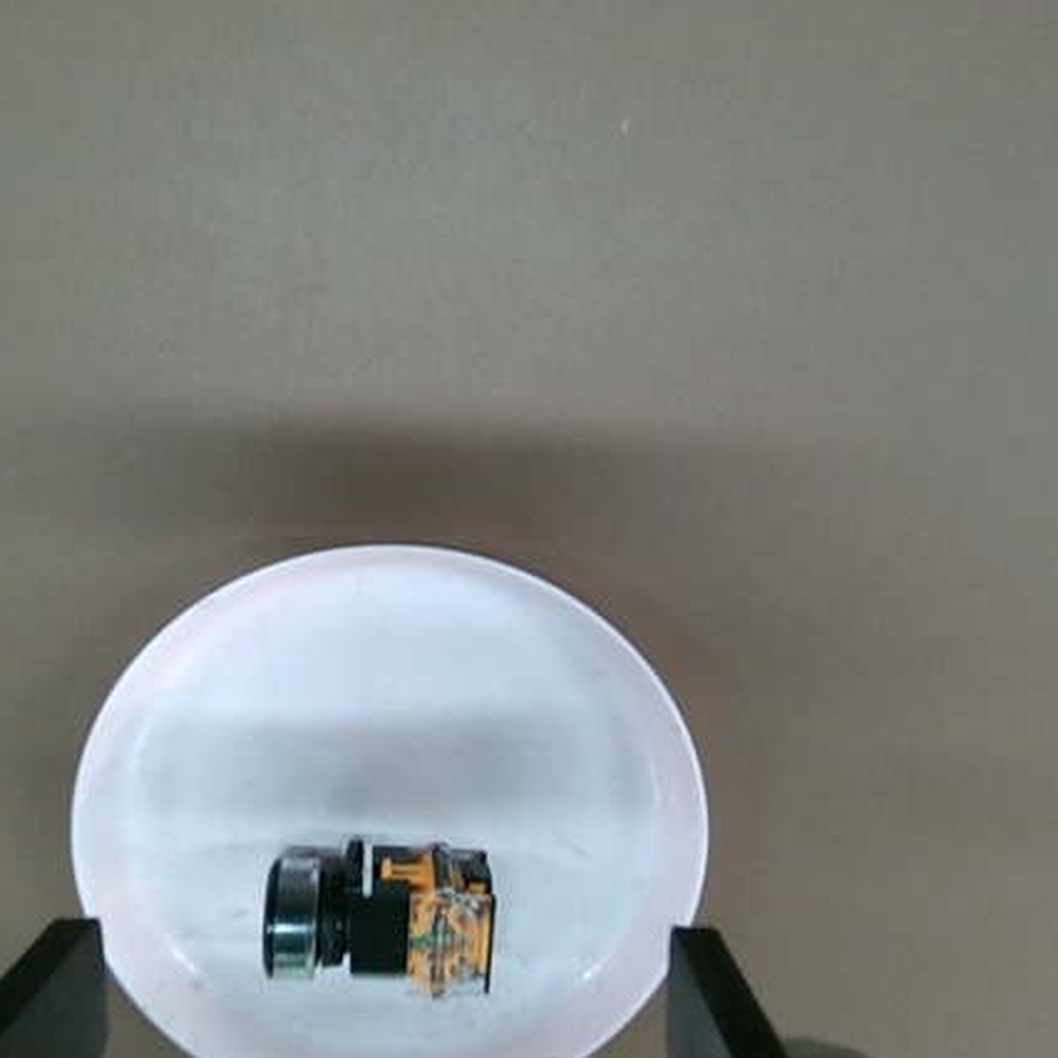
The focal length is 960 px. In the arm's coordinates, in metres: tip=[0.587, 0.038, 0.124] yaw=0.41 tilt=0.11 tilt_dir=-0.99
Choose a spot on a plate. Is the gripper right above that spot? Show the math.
Plate: pixel (378, 694)
Going straight down, the gripper lands at: (409, 708)
Error right in the picture ≈ -0.009 m
Error up in the picture ≈ 0.004 m
Picture right, in the arm's axes = (cos(yaw), sin(yaw)) = (cos(0.41), sin(0.41)) = (0.917, 0.399)
Picture up, in the arm's axes = (-sin(yaw), cos(yaw)) = (-0.399, 0.917)
Move = error right * picture right + error up * picture up = -0.009 * (0.917, 0.399) + 0.004 * (-0.399, 0.917) = (-0.010, 0.000) m
Target = tip + move = (0.587, 0.038) + (-0.010, 0.000) = (0.577, 0.038) m
Distance to move = sqrt((-0.010)^2 + 0.000^2) = 0.010 m
Lined up (within 0.02 m)? 0.010 < 0.02, so yes
